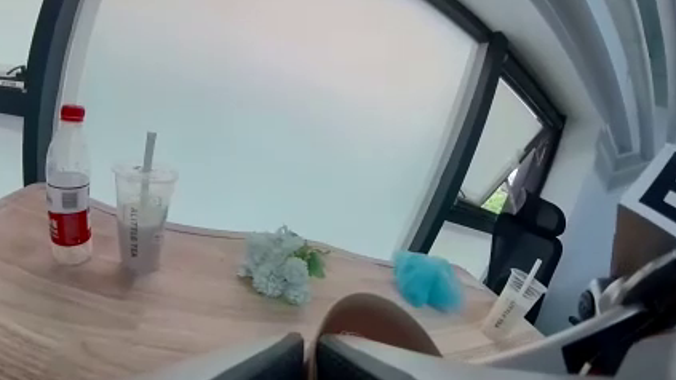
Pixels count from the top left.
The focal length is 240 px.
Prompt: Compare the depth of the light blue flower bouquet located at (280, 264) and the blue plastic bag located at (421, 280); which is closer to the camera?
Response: The light blue flower bouquet

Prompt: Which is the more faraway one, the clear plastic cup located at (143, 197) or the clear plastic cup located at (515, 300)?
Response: The clear plastic cup located at (515, 300)

